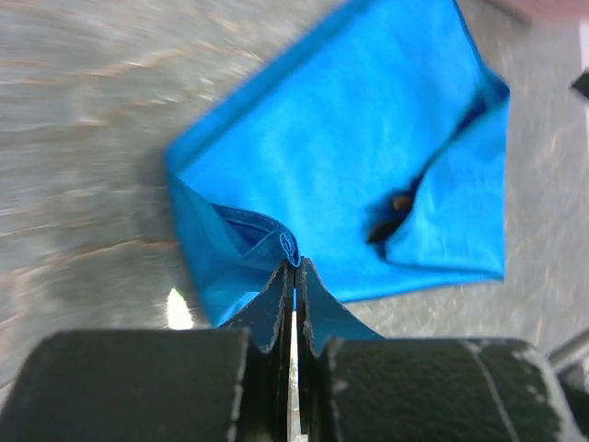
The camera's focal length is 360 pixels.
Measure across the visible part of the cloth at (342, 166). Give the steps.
True size: about 20.7 cm
Endpoints: (320, 24), (364, 299)
Size in pixels = sqrt((364 - 320)^2 + (299 - 24)^2) = 278 px
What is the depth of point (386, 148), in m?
0.299
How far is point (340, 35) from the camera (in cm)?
27.4
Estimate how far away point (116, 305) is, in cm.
17.3
